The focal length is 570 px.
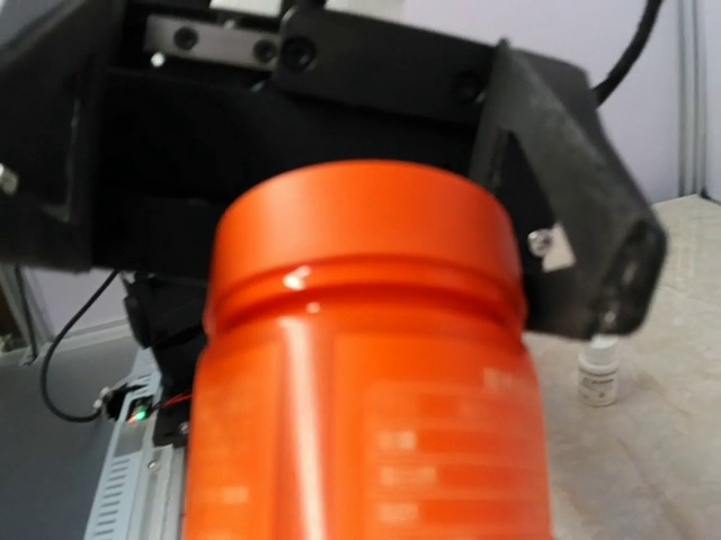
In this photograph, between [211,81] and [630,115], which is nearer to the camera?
[211,81]

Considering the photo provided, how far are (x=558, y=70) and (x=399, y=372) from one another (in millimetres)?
85

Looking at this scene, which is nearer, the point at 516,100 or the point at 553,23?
the point at 516,100

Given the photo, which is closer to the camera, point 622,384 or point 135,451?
point 622,384

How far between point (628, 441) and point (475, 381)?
1.362 ft

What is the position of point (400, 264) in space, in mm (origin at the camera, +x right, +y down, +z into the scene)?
(5, -1, 68)

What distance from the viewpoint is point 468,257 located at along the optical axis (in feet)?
0.237

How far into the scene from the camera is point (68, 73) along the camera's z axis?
0.094m

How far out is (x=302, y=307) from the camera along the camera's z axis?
6.6 centimetres

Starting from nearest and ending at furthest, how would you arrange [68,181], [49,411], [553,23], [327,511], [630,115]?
[327,511] → [68,181] → [49,411] → [553,23] → [630,115]

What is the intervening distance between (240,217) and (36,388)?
0.697m

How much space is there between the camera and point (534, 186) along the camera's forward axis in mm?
123

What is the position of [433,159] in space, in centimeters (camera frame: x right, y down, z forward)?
(1.9, -2.8, 14.0)

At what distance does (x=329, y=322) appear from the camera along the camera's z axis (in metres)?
0.064

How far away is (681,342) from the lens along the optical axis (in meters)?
0.502

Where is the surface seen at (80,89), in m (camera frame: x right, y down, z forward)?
(-0.053, -0.035, 0.101)

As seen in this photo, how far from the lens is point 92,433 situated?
54.5 cm

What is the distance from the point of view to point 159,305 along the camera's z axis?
1.666 ft

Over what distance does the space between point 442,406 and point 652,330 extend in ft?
1.811

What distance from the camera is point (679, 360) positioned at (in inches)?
18.92

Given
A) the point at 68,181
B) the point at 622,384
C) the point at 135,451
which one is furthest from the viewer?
the point at 135,451

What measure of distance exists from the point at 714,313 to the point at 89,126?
603 mm

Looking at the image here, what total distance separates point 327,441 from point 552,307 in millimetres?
47
